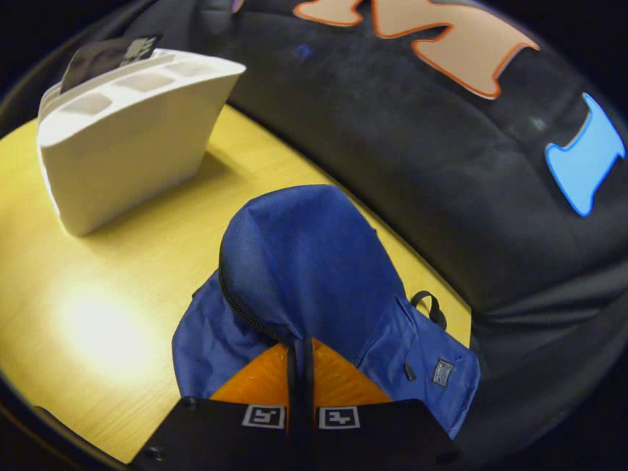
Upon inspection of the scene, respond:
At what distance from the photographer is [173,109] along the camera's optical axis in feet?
0.571

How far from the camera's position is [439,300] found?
39.5cm

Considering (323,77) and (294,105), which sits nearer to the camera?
(323,77)

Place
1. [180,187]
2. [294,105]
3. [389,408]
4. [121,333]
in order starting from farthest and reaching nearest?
1. [294,105]
2. [180,187]
3. [121,333]
4. [389,408]

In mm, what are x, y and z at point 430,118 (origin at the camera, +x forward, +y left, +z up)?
(285, -181, 208)

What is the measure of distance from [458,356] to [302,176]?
0.452m

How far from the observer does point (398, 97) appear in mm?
288

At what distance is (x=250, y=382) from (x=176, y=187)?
0.317m

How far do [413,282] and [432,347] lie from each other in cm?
15.1

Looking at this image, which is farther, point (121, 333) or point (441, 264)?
point (441, 264)

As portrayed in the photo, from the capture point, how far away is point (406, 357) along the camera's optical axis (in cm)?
24.2

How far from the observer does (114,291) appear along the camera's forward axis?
175mm

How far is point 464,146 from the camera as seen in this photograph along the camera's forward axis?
0.282m

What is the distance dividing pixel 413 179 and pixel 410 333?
0.279m

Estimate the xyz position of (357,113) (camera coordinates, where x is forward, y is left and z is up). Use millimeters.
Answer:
(343, -76, 236)

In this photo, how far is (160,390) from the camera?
5.44 inches

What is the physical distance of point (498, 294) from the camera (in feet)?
1.245

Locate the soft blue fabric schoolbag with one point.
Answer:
(307, 269)
